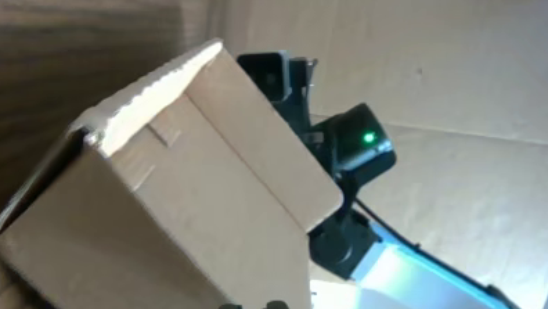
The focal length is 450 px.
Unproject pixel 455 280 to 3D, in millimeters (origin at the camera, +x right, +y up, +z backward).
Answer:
(191, -133, -482)

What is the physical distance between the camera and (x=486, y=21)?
92.1cm

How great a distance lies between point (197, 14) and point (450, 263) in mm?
950

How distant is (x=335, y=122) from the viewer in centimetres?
43.7

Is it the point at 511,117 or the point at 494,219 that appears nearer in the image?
the point at 511,117

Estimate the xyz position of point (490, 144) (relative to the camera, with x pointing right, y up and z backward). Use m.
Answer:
(0.466, 0.020, -0.999)

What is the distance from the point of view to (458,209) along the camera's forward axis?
1.045 metres

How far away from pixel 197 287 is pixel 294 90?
0.966 feet

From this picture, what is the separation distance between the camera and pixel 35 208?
0.101 metres

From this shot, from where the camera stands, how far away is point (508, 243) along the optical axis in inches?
41.91

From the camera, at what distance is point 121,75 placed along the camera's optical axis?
184mm

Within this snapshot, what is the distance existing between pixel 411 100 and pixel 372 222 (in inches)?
22.06

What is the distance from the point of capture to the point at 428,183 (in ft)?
3.374

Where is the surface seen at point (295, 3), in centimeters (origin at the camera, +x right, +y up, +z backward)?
(4.1, 30.5, -92.4)

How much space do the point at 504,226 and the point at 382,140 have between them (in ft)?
2.544

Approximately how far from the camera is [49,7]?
4.69 inches

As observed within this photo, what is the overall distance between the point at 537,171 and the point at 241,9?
74.5 cm

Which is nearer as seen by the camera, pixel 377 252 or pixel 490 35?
pixel 377 252

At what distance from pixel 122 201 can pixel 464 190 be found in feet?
3.414

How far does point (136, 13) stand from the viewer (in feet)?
0.643

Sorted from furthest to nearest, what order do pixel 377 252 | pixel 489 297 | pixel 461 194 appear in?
pixel 461 194 → pixel 489 297 → pixel 377 252

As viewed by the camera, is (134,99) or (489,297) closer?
(134,99)

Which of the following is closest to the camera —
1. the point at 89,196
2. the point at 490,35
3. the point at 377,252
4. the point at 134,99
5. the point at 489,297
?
the point at 89,196
